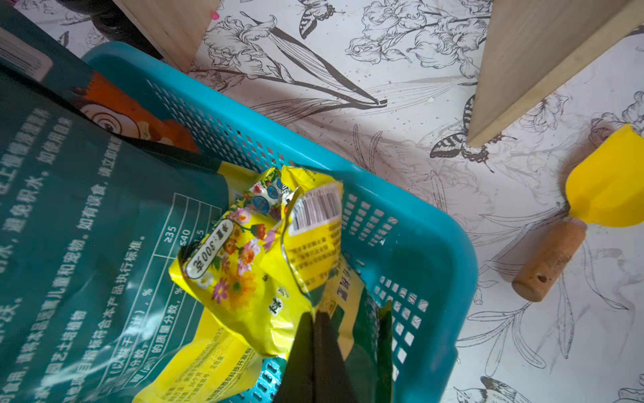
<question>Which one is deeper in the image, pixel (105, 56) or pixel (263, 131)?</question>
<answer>pixel (105, 56)</answer>
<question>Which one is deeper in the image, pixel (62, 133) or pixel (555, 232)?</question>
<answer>pixel (555, 232)</answer>
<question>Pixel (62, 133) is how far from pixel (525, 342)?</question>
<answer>364 mm</answer>
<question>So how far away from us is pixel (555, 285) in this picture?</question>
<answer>217 mm</answer>
